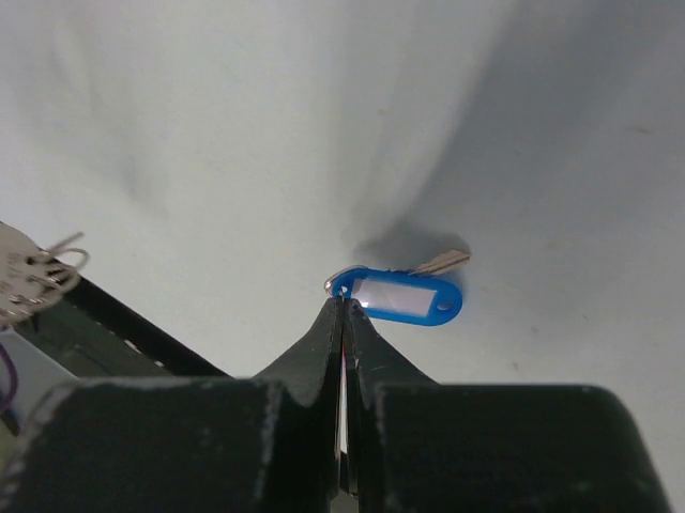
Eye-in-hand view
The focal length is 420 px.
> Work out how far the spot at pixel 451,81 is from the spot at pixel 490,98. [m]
0.012
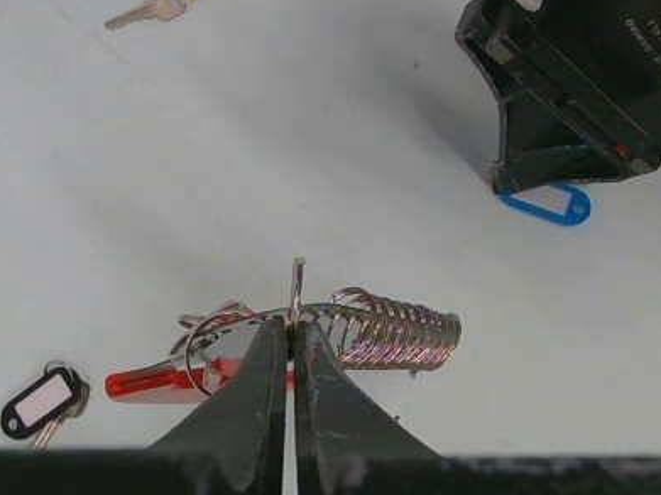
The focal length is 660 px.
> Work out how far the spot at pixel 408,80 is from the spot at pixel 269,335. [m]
0.286
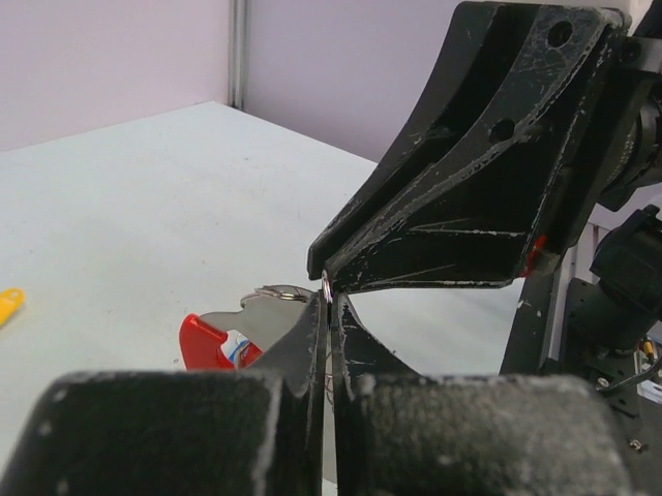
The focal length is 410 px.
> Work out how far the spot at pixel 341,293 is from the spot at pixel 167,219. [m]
0.419
